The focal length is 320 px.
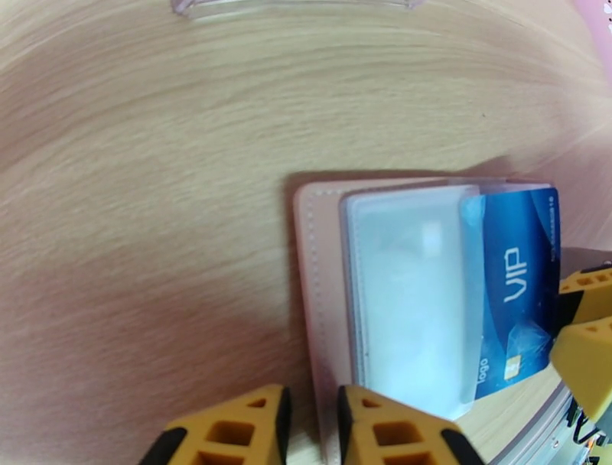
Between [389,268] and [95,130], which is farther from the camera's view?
[389,268]

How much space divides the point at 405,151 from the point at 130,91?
8.9 cm

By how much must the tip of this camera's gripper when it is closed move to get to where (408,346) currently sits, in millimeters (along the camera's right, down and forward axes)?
(30, -14, 7)

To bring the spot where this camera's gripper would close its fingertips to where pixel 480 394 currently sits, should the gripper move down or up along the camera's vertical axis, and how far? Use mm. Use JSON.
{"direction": "down", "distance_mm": 17}

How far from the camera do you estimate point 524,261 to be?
0.103 metres

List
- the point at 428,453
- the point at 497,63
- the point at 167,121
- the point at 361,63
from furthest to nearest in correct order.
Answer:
the point at 497,63 → the point at 361,63 → the point at 167,121 → the point at 428,453

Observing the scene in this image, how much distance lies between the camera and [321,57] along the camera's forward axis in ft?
0.299

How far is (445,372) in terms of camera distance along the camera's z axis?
0.104 meters

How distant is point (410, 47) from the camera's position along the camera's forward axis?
0.104m

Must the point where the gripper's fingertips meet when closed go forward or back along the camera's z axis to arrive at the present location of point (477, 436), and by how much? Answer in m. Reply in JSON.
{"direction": "forward", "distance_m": 0.047}

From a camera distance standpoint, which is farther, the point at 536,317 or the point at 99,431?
the point at 536,317

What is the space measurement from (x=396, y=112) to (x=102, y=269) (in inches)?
4.10

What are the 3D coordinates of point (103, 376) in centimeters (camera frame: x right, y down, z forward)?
(-5.9, 4.0, 7.2)

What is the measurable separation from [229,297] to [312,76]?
0.230 feet

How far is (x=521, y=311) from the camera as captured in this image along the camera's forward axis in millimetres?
106

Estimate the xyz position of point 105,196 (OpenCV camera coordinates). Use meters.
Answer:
(-0.053, -0.011, 0.071)

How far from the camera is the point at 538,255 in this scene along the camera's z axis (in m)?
0.103

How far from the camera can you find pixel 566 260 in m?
0.161

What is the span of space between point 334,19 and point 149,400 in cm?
13.7

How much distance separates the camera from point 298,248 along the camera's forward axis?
90 mm

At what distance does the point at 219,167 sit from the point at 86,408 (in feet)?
0.280

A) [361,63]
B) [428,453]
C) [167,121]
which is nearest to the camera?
[428,453]

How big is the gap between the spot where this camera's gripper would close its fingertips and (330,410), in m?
0.010

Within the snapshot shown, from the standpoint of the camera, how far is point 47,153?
63mm

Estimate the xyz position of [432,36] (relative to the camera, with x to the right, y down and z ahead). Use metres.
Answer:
(0.053, -0.087, 0.109)

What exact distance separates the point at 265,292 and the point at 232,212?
24mm
